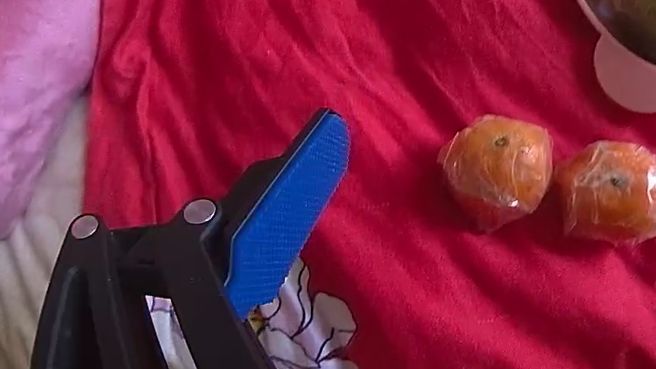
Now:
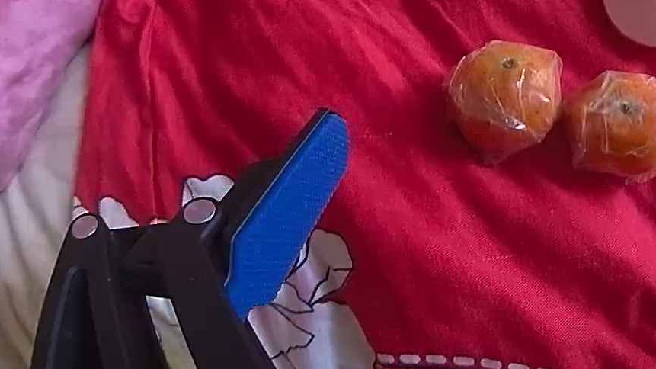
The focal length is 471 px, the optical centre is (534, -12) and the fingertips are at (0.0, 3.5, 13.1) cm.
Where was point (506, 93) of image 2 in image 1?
[499, 171]
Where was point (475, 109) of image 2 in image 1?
[468, 186]
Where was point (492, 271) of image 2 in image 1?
[488, 333]
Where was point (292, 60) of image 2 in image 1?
[289, 128]
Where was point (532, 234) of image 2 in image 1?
[525, 298]
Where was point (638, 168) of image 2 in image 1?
[626, 235]
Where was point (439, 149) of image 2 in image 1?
[434, 218]
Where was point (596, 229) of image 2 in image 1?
[587, 291]
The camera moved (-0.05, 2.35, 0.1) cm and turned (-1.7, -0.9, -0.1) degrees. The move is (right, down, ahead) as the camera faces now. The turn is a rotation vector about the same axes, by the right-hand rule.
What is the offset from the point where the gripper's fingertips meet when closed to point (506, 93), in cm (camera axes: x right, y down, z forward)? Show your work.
Match in image 1: (499, 171)
Lens distortion: too large to triangulate
Estimated depth ≈ 15.4 cm
Right of the camera = (x - centre x) × depth / focal length = (506 - 534) × 15.4 / 471 = -0.9 cm
Down from the camera = (y - centre y) × depth / focal length = (93 - (-12)) × 15.4 / 471 = 3.4 cm
From the fingertips = (right, down, depth) - fingertips = (-0.9, 3.4, 15.4) - (0.0, 3.5, 13.1) = (-0.9, -0.1, 2.3) cm
If I closed now, would that point be between the fingertips? no
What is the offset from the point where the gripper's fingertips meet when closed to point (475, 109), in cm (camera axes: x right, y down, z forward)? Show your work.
Match in image 1: (468, 186)
Lens distortion: too large to triangulate
Estimated depth ≈ 15.1 cm
Right of the camera = (x - centre x) × depth / focal length = (475 - 534) × 15.1 / 471 = -1.9 cm
Down from the camera = (y - centre y) × depth / focal length = (109 - (-12)) × 15.1 / 471 = 3.9 cm
From the fingertips = (right, down, depth) - fingertips = (-1.9, 3.9, 15.1) - (0.0, 3.5, 13.1) = (-1.9, 0.4, 2.0) cm
If I closed now, would that point be between the fingertips? no
